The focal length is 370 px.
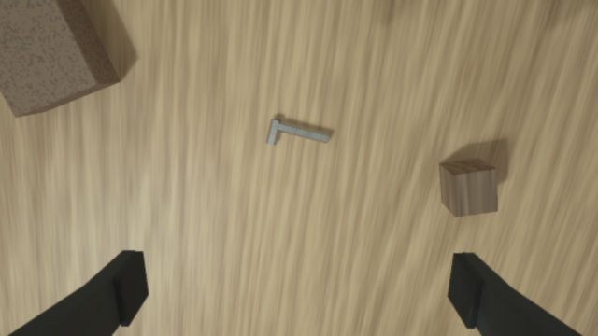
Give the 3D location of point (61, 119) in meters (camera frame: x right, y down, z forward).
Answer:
(-0.169, -0.034, 0.263)

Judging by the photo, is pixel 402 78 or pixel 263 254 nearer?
pixel 402 78

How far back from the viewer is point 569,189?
0.266 m

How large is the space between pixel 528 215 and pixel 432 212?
7.0 cm

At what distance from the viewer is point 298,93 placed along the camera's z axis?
253 mm

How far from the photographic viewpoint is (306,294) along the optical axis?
0.297 meters

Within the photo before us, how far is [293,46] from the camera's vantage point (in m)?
0.245

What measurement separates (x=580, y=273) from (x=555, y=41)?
0.177m

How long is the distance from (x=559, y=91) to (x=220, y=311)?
11.73 inches

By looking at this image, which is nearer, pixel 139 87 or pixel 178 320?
pixel 139 87

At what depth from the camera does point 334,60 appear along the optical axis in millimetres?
246

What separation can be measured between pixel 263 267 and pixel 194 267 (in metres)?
0.054

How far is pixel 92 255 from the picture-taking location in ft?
0.959

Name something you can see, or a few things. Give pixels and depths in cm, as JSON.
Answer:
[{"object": "hex key", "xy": [293, 131], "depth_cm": 25.3}, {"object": "block", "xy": [469, 187], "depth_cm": 23.9}]

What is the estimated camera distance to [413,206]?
0.897 feet

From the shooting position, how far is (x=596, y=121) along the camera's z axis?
253 mm

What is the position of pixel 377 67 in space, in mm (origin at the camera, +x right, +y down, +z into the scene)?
(52, -67, 247)

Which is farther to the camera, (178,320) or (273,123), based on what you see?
(178,320)
